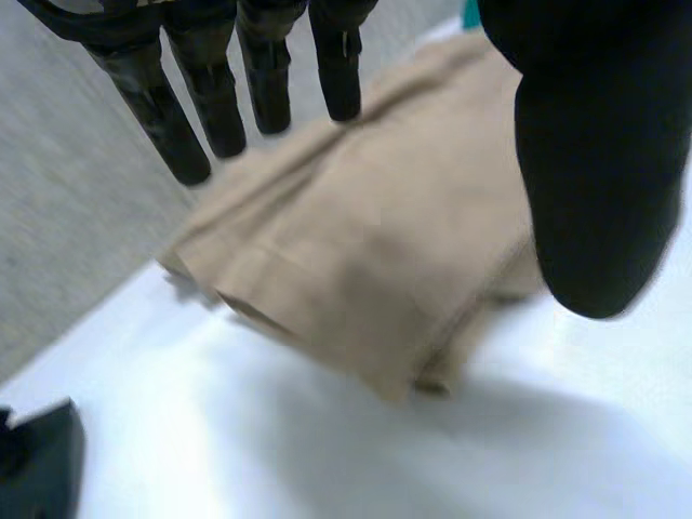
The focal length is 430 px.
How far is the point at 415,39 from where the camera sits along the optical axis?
2.881ft

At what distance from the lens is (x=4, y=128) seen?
1.510 ft

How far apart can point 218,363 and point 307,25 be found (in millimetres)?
639

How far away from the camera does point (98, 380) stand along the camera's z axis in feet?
1.10

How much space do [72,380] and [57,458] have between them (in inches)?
6.20

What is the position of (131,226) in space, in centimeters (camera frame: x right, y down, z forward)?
(-27.9, -4.7, 54.6)

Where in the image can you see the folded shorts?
(377,233)

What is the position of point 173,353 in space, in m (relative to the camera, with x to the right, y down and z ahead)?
(-0.124, 0.064, 0.302)

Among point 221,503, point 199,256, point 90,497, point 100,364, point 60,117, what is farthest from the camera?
point 60,117

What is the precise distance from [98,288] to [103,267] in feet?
0.09

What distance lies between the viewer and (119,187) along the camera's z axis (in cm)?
53.4

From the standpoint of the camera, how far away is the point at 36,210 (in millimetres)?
481

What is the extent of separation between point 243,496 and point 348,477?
48 mm

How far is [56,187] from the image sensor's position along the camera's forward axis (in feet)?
1.61

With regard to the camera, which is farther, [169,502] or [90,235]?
[90,235]

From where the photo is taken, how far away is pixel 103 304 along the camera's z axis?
20.55 inches

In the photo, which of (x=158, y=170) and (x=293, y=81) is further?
(x=293, y=81)

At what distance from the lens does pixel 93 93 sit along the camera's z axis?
0.51m
